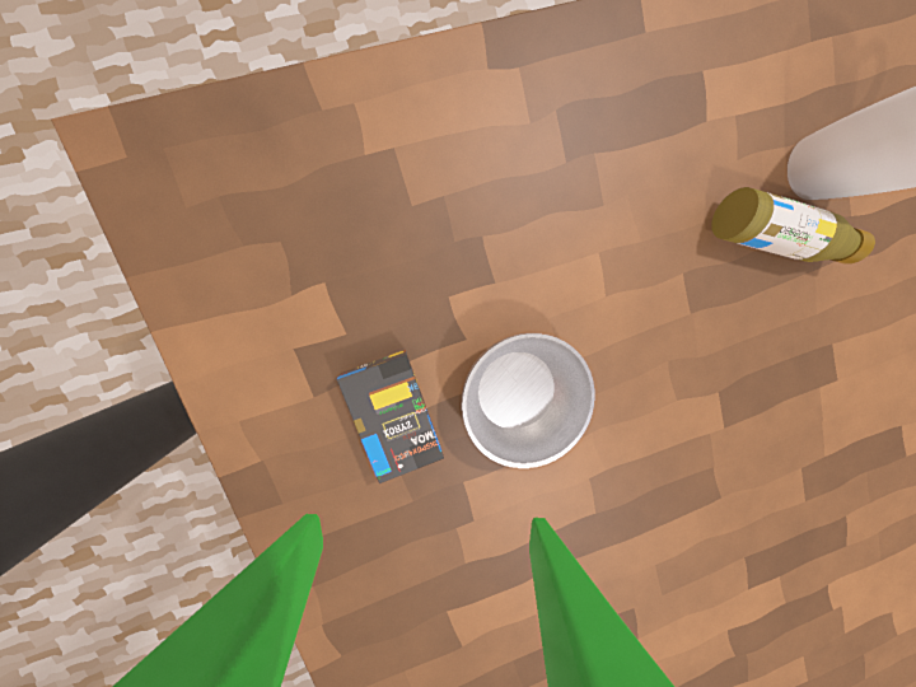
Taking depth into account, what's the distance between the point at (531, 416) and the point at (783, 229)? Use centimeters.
25.5 centimeters
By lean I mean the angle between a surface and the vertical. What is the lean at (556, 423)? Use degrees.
36 degrees
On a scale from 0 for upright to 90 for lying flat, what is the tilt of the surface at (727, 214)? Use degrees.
0 degrees
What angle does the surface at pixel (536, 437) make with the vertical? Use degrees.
38 degrees
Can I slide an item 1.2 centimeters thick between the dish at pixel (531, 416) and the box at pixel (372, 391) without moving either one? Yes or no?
Yes
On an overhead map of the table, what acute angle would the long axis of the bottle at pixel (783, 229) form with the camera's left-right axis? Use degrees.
11 degrees
